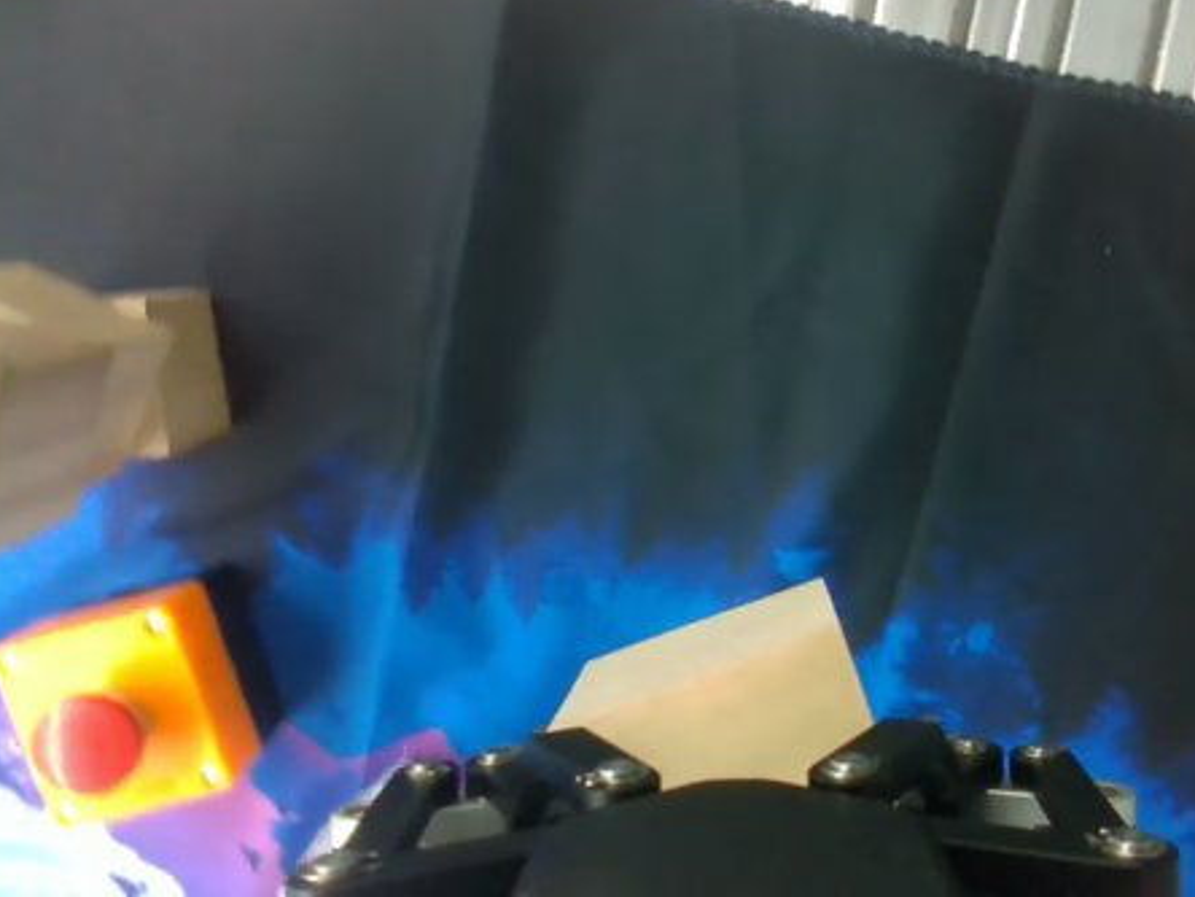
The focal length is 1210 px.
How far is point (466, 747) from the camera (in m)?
0.54
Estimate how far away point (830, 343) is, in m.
0.52
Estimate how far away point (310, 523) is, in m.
0.52
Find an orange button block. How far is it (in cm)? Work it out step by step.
Pixel: (117, 680)
Endpoints: (91, 608), (162, 806)
Apparent size = √((162 − 91)² + (806 − 608)²) = 210 px
Actual size ≈ 8.1 cm
Distance = focal length × actual size / apparent size = 1210 × 8.1 / 210 = 46.7 cm
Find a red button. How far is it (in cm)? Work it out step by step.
Pixel: (87, 739)
Endpoints: (45, 722), (134, 767)
Apparent size = √((134 − 45)² + (767 − 722)²) = 100 px
Actual size ≈ 3.5 cm
Distance = focal length × actual size / apparent size = 1210 × 3.5 / 100 = 42.4 cm
